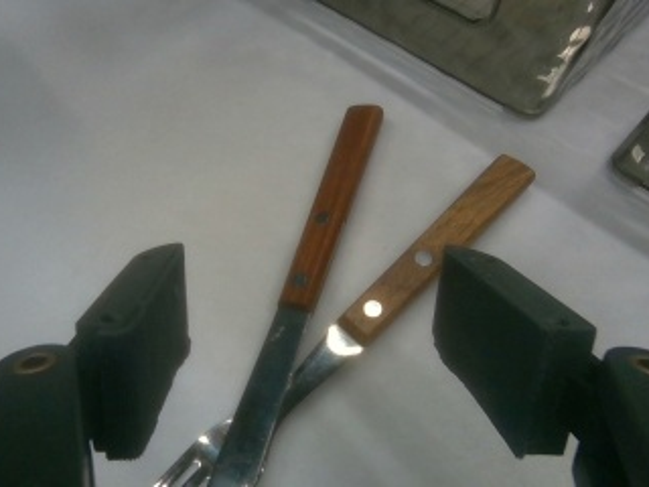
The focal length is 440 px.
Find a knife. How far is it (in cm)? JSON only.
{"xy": [359, 134], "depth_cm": 18.5}
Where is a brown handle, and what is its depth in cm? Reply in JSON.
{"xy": [503, 181], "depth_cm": 16.8}
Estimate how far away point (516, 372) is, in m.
0.07
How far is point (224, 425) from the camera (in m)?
0.15
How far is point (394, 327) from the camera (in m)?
0.16
